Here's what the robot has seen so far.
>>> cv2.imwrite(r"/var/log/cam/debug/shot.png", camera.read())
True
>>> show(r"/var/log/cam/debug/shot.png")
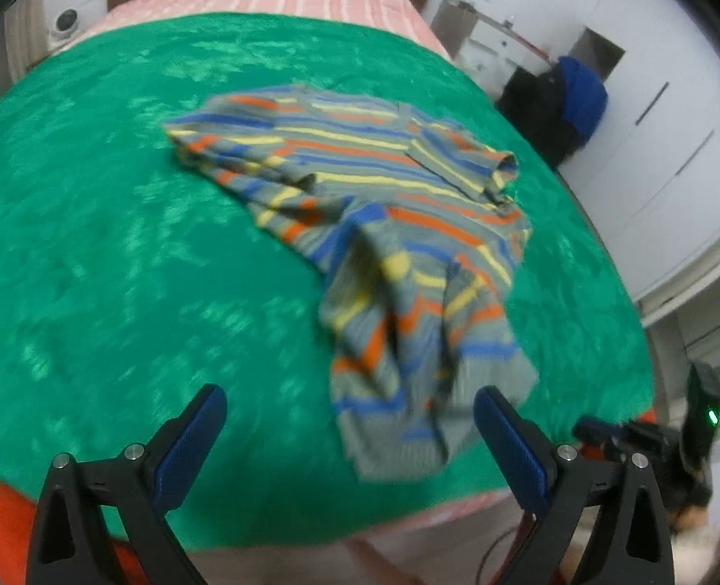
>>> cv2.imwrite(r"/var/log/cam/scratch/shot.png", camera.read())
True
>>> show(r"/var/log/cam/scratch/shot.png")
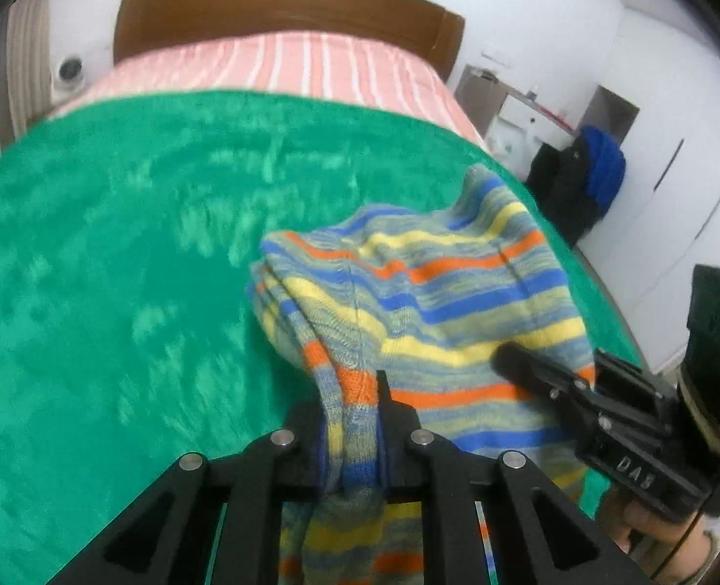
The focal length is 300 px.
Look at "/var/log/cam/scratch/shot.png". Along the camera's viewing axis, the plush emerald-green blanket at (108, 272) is 20.7 centimeters out.
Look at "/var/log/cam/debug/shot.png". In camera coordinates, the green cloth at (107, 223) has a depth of 18.3 centimeters.
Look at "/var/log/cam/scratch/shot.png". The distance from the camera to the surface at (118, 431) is 13.6 centimeters.
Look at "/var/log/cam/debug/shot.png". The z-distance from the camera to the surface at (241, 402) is 17.4 centimeters.
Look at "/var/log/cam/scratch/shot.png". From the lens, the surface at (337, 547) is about 7.4 centimeters away.
